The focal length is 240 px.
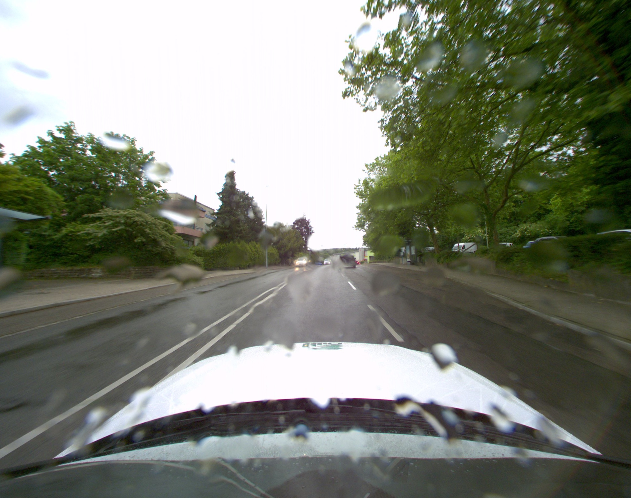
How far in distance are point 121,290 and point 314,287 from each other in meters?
7.78

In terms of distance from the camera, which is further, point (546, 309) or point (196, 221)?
point (196, 221)

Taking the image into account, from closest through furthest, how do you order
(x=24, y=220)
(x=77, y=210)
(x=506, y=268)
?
1. (x=24, y=220)
2. (x=506, y=268)
3. (x=77, y=210)

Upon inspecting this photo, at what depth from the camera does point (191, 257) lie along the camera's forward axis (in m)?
18.5

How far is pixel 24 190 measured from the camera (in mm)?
9822

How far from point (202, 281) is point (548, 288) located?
15.3 meters

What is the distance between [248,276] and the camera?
17313 mm

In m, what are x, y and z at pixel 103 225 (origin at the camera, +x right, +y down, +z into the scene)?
(-12.99, -1.40, 15.10)

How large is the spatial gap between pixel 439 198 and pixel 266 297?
1807cm

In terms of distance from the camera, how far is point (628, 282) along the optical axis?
5.71 meters

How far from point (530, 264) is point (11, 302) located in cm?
1795

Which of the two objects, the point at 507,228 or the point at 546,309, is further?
the point at 507,228

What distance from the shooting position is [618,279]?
595 centimetres

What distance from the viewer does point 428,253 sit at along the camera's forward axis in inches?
934

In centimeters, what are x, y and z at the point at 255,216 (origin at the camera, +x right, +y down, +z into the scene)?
(-1023, -546, 4164)

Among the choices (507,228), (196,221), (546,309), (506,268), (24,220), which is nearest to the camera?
(546,309)

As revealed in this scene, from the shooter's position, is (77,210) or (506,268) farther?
(77,210)

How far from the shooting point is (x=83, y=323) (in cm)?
558

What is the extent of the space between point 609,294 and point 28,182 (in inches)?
786

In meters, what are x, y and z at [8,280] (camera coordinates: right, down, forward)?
(-11.37, 1.16, 9.17)

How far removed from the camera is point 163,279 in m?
13.9

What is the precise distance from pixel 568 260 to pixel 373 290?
22.0ft

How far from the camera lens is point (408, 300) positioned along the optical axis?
745 cm
